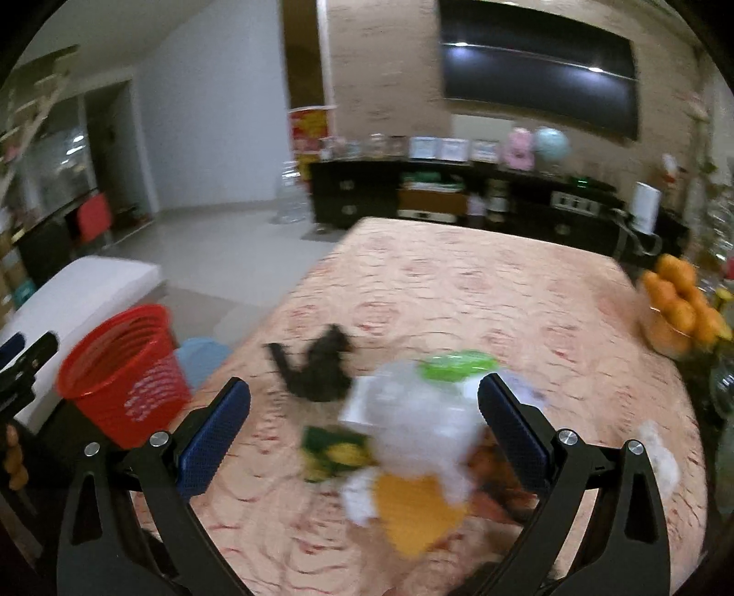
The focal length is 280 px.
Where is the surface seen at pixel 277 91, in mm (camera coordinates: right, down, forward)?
(-645, -1563, 1596)

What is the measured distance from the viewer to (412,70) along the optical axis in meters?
1.265

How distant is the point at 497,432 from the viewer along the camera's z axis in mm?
88

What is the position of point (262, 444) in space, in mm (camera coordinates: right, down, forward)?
(-98, 135, 233)

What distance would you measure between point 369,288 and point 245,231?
5.736 ft

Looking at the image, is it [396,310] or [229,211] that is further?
[229,211]

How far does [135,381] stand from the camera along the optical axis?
0.223 m

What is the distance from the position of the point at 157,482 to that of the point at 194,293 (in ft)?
4.847

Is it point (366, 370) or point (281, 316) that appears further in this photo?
point (281, 316)

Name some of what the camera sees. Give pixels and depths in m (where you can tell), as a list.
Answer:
- dark wrapper (321, 367): 0.246 m
- blue stool (202, 358): 0.487 m
- peach floral cloth (459, 284): 0.432 m
- clear crumpled plastic bag (413, 413)
- green-yellow wrapper (335, 452): 0.197 m
- yellow wrapper (413, 514): 0.149 m

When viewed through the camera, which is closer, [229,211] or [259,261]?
[259,261]

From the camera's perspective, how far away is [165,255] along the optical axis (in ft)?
5.790

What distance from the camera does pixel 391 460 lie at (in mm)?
157

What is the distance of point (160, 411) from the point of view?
26.2 centimetres

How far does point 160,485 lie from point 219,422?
3.6 cm

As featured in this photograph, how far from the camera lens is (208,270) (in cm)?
145.4

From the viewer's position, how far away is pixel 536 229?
1.111 metres

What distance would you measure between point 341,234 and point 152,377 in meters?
1.476
